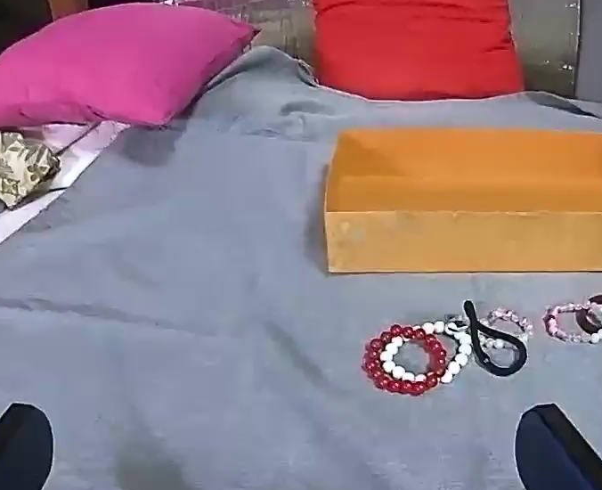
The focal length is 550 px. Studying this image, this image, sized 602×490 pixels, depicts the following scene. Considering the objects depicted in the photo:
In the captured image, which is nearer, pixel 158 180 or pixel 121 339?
pixel 121 339

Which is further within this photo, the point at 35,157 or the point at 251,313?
the point at 35,157

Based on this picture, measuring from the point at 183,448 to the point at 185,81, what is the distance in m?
0.52

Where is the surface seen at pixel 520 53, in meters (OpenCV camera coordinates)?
(0.508, -0.441, 1.130)

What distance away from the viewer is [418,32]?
98.0cm

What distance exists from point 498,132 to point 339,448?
0.42 metres

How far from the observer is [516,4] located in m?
1.07

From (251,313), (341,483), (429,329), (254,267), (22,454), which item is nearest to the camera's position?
(22,454)

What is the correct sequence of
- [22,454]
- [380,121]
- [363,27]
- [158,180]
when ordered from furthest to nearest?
[363,27] > [380,121] > [158,180] > [22,454]

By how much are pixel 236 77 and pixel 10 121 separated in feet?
1.20

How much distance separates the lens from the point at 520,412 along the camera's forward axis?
1.129 feet

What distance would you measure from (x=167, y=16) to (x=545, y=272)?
677 mm

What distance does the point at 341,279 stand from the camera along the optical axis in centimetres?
49.3

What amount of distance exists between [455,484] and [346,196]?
373 millimetres

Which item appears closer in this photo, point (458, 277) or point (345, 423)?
point (345, 423)

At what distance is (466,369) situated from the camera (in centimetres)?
38.3

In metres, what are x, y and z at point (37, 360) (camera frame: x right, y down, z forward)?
(-0.231, 0.101, 0.433)

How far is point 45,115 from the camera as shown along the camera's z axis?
0.72 meters

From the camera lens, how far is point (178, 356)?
16.84 inches

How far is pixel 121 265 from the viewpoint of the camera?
0.55m

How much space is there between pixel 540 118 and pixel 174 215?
0.58 metres

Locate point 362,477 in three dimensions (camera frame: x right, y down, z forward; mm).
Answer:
(40, 146, 322)

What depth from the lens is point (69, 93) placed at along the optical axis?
67.2cm
